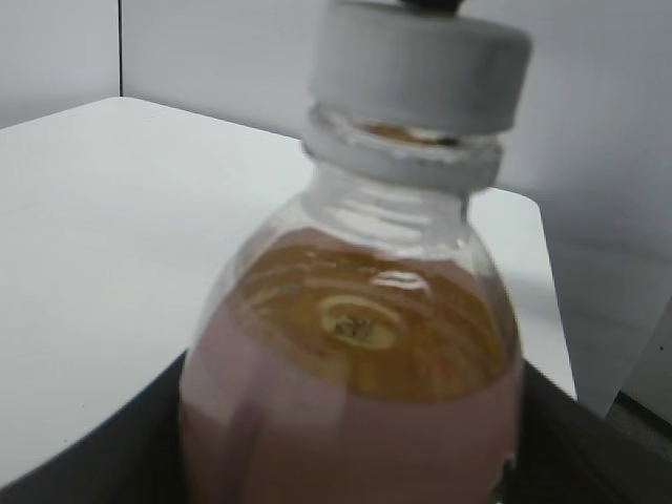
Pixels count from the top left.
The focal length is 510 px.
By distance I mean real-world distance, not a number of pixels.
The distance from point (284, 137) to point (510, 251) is 0.332 m.
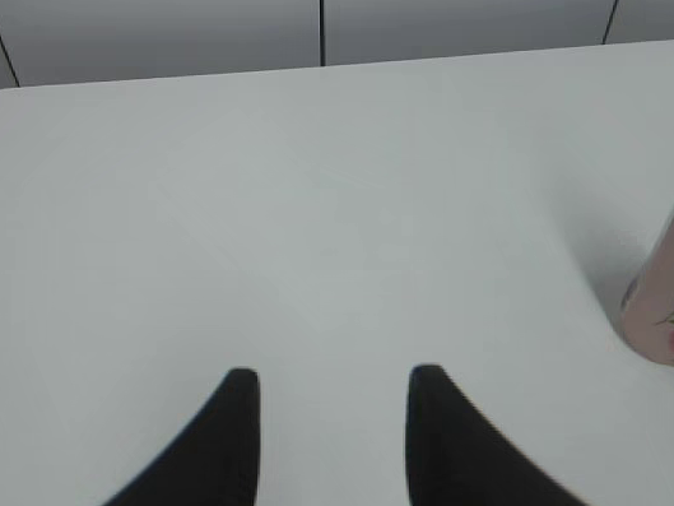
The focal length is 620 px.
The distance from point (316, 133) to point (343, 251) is 0.179 m.
